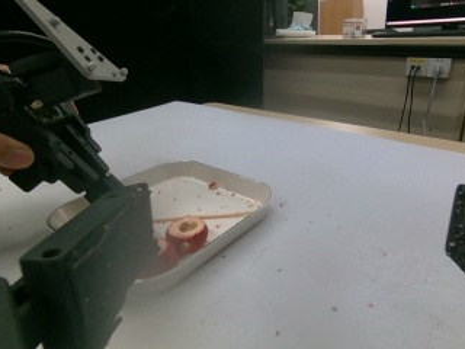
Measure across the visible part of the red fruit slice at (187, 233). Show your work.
Actual size ≈ 2.6 cm
Edge pixels: (175, 244), (203, 221)
Apparent size = √((203 - 175)² + (244 - 221)²) = 36 px
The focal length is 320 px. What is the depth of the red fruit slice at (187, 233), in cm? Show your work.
Distance from the camera = focal length · actual size / apparent size = 320 · 2.6 / 36 = 23.1 cm
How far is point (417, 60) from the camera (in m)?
1.30
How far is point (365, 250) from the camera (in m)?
0.23
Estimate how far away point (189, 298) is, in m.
0.20
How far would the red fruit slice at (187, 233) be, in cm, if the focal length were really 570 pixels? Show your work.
Distance from the camera = focal length · actual size / apparent size = 570 · 2.6 / 36 = 41.2 cm
